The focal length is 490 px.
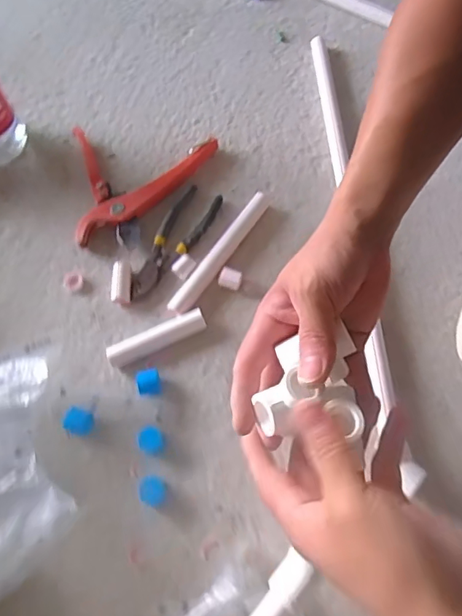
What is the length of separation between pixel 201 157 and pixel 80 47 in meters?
0.300

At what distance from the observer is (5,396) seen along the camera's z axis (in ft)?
1.527

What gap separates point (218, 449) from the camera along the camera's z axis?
485 millimetres

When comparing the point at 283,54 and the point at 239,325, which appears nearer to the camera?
the point at 239,325

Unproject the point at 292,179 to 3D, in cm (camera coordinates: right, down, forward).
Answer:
(7.8, -16.5, 60.5)

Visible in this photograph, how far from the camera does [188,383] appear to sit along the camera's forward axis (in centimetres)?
51.8

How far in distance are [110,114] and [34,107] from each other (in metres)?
0.110

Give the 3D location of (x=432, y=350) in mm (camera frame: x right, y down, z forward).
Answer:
(210, 42, 512)

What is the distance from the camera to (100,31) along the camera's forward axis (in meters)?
0.722

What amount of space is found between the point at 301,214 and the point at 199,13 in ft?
1.348

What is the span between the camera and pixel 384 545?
26.4 cm

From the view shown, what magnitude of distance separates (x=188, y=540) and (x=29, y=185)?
454 mm

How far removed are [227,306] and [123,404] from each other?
0.145 metres

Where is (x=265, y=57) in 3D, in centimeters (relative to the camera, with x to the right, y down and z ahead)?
(5.2, -37.8, 69.2)

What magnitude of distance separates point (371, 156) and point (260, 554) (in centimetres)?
35.0

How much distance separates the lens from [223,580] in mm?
429

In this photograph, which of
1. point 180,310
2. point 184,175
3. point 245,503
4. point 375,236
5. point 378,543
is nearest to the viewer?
point 378,543

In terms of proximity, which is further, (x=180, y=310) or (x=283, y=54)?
(x=283, y=54)

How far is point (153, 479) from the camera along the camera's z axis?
471 millimetres

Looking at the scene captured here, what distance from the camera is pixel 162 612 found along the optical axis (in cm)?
43.5

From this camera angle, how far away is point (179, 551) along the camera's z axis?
466 mm

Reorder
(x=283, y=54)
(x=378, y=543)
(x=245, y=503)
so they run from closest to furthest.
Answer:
(x=378, y=543)
(x=245, y=503)
(x=283, y=54)
